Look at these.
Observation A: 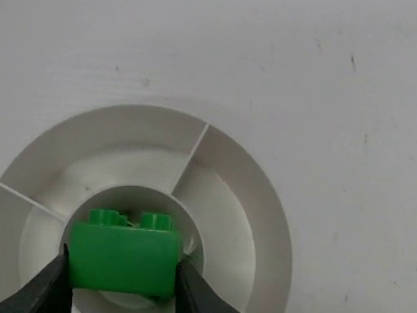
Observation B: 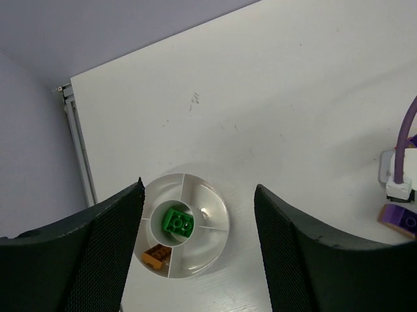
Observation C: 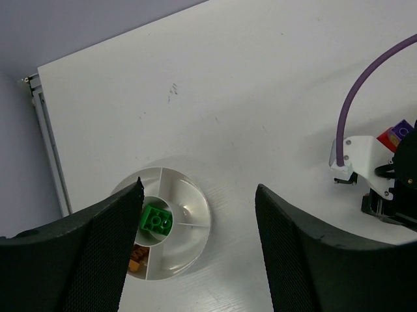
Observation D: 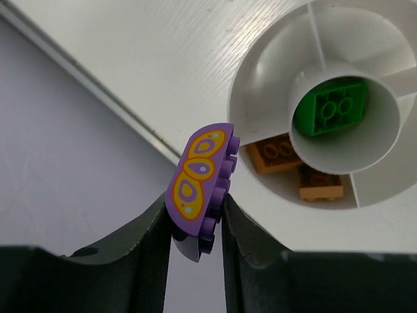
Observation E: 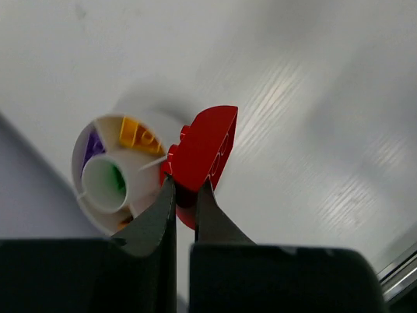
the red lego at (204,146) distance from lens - 15 cm
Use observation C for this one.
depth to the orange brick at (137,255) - 34 cm
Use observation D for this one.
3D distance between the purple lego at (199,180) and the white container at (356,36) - 20 cm
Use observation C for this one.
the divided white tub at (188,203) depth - 42 cm
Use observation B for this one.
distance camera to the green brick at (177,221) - 39 cm
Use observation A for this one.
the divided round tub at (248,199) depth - 28 cm
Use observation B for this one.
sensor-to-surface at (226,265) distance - 43 cm
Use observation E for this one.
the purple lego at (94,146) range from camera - 37 cm
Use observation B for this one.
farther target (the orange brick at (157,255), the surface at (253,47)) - the surface at (253,47)
